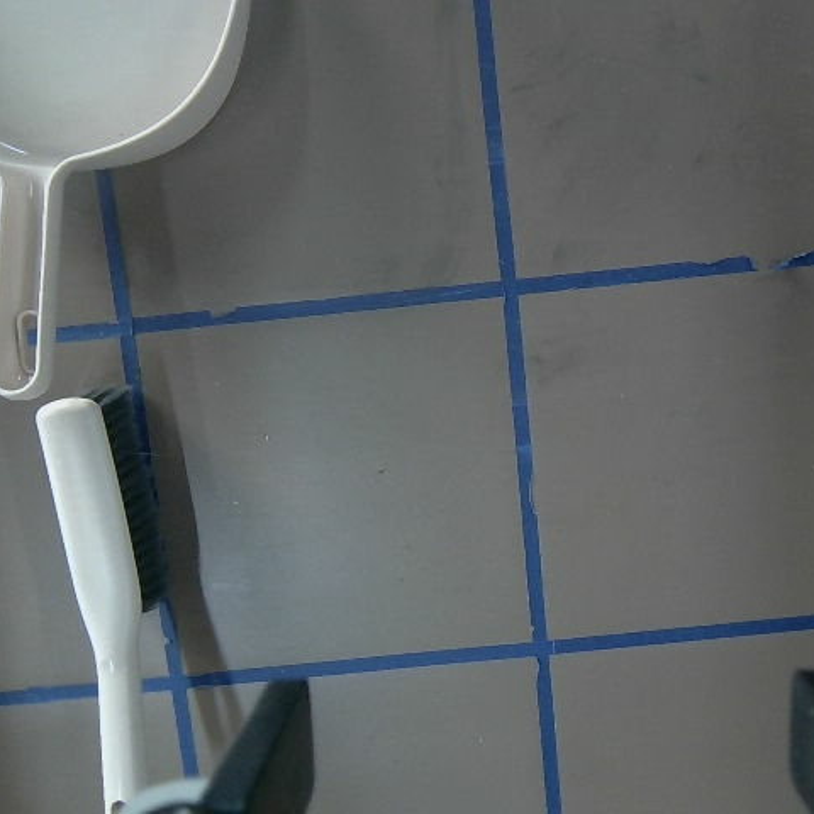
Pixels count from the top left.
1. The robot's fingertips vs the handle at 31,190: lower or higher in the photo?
lower
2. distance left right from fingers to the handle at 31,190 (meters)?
0.270 m left
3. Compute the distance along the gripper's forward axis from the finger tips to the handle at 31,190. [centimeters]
about 29.5 cm
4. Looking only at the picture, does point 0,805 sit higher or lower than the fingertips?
lower
